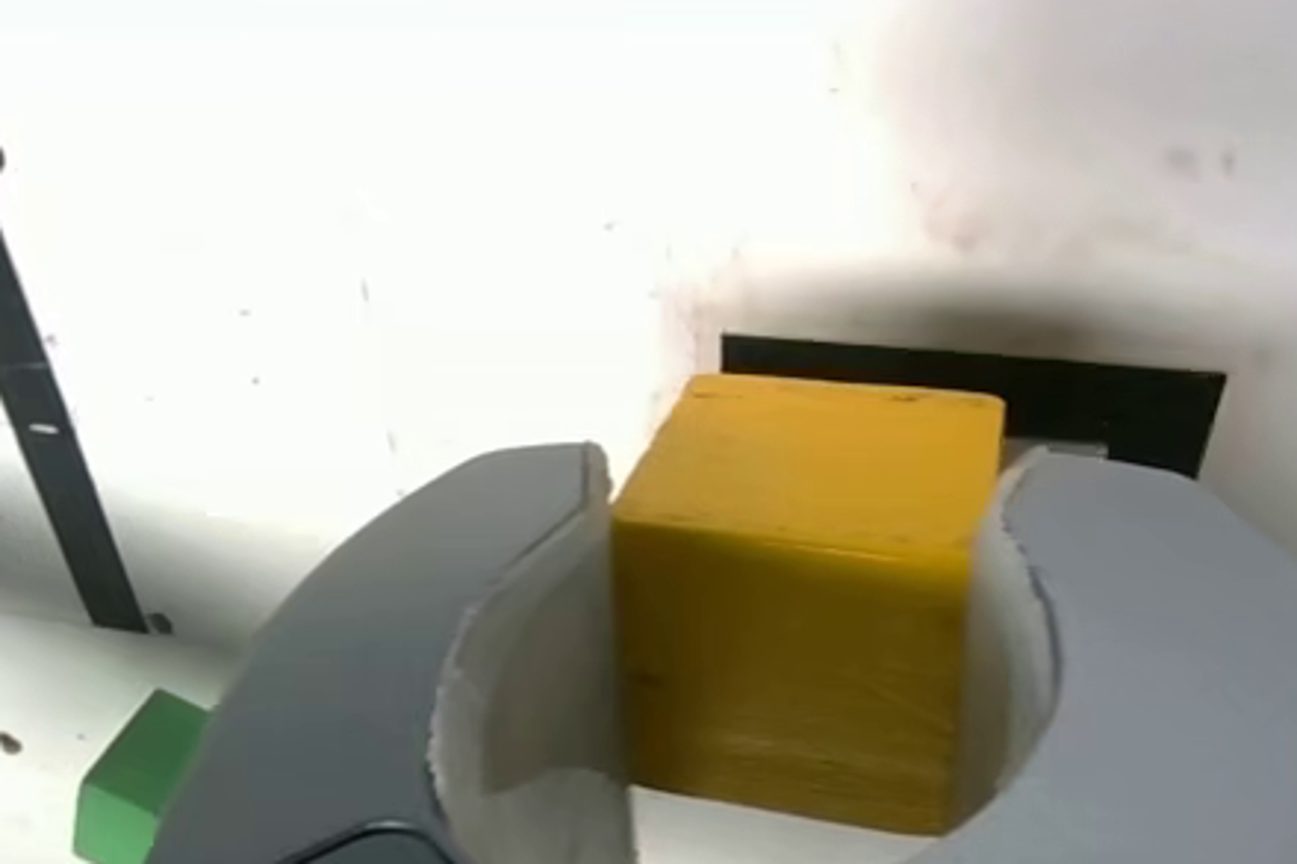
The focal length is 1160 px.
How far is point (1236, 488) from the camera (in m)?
0.230
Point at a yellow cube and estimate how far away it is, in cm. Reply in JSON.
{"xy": [797, 517], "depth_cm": 11.6}
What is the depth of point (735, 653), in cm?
11.9
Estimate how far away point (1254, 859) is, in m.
0.062
